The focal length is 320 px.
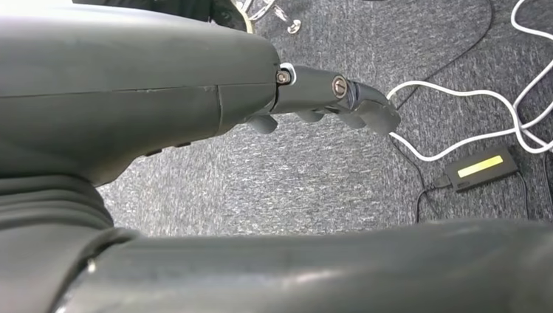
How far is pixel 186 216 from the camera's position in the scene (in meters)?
0.726

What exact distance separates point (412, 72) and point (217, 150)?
16.43 inches

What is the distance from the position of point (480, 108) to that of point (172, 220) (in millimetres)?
653

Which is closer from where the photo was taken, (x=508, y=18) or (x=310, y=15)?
(x=508, y=18)

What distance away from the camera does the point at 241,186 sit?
653 millimetres

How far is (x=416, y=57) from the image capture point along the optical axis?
51.7cm

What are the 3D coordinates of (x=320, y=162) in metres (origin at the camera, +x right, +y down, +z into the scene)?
(0.080, 0.010, 0.583)

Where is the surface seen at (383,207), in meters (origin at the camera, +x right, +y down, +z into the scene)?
(0.172, 0.083, 0.506)

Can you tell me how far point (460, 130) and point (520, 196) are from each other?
0.119 metres

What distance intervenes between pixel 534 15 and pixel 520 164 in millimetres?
215

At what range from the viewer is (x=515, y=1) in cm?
45.3

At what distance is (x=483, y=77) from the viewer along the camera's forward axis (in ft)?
1.501

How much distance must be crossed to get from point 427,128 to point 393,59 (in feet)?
0.442

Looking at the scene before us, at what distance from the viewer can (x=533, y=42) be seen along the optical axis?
43.2cm

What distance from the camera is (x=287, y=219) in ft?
1.951

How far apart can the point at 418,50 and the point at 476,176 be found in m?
0.223

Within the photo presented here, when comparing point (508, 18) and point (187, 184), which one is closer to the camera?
point (508, 18)

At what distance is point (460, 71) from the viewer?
1.559 ft

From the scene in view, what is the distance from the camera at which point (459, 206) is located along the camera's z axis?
0.443 metres

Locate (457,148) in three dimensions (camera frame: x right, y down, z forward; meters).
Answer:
(0.266, -0.011, 0.458)

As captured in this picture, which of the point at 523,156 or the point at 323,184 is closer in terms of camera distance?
the point at 523,156
